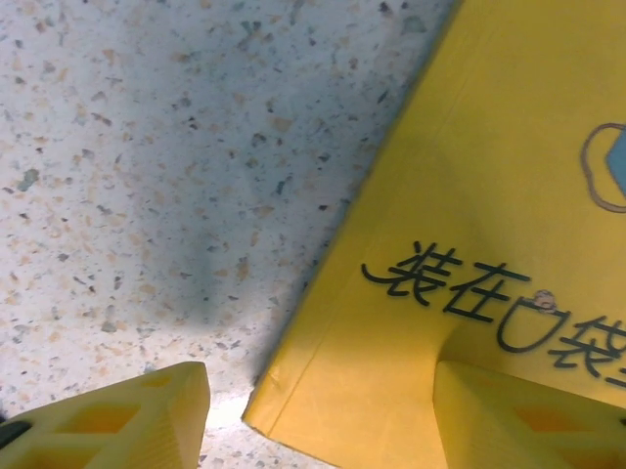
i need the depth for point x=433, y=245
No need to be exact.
roughly 9 cm
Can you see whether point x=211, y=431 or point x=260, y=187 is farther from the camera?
point x=211, y=431
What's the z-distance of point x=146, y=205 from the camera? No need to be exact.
roughly 10 cm
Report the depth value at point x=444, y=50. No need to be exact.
roughly 8 cm
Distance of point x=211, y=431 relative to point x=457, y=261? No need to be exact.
roughly 9 cm
